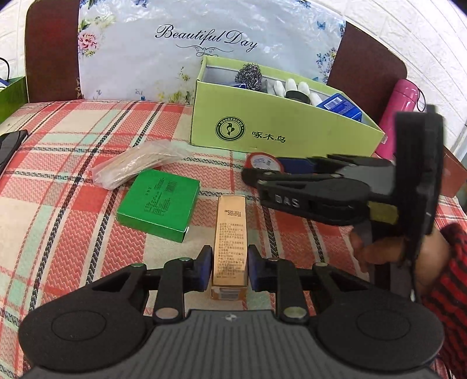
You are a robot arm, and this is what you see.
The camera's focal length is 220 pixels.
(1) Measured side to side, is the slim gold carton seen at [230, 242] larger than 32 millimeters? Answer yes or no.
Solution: no
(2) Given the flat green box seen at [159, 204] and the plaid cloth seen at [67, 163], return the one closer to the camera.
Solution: the flat green box
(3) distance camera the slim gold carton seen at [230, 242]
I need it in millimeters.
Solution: ~135 millimeters
